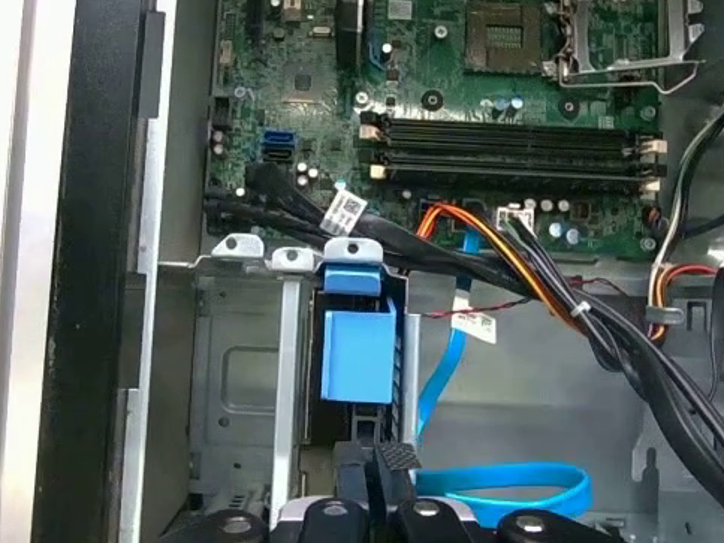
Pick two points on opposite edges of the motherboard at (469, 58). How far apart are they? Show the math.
Actual size ≈ 23.5 cm
Endpoints: (218, 45), (660, 69)
Size in the image = √((660 - 218)² + (69 - 45)²) = 443 px
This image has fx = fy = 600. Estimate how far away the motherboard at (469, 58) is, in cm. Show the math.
Depth = focal length · actual size / size in the image = 600 · 23.5 / 443 = 31.8 cm
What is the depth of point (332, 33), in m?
0.33
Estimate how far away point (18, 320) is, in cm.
33.4
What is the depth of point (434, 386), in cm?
26.0
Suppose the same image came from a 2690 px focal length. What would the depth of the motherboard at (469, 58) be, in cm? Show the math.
Depth = focal length · actual size / size in the image = 2690 · 23.5 / 443 = 142.7 cm
